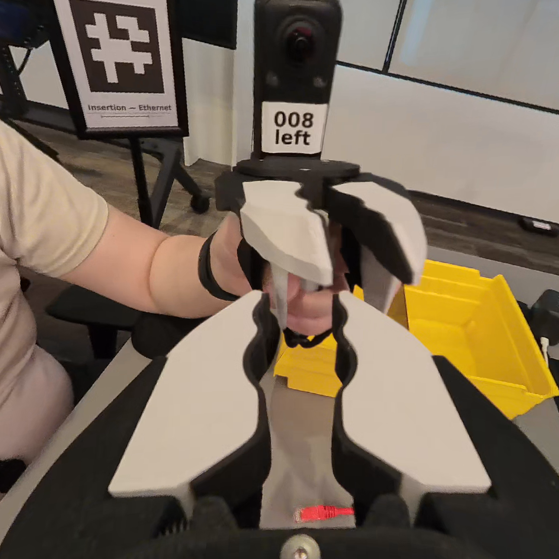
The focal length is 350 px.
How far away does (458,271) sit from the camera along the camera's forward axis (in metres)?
0.496

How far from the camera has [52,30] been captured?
737mm

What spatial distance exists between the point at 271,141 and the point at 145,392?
186 mm

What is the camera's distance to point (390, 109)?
2.593 meters

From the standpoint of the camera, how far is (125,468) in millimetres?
66

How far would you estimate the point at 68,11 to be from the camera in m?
0.731

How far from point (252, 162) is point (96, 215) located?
0.256m

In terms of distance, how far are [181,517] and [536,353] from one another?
0.440 m

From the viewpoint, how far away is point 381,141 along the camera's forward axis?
271.6 cm

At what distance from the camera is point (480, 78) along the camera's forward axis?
2415 mm

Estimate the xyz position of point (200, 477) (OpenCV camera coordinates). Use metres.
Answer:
(-0.014, 0.037, 0.063)

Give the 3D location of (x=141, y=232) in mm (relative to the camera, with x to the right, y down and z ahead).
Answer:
(-160, -51, 434)

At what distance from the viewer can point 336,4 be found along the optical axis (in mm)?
185

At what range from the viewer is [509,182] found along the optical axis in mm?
2641

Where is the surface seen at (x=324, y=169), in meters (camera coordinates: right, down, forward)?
(0.026, -0.058, 0.195)
